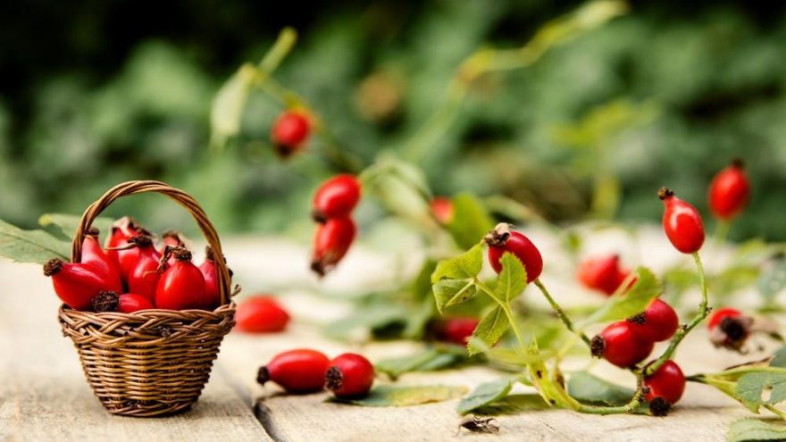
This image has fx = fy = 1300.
The serrated green leaf near 405,396 appears at a camera distance of 42 cm.
The z-distance from the camera to the basket handle is 38 cm.
From where the picture was taken, the plant stem near 688,326 is about 38 cm away.
Relative to the camera, pixel 121,349 sits at a depth of 38 cm.
From the wicker basket near 148,337 to the plant stem near 688,326 it is 16 cm.
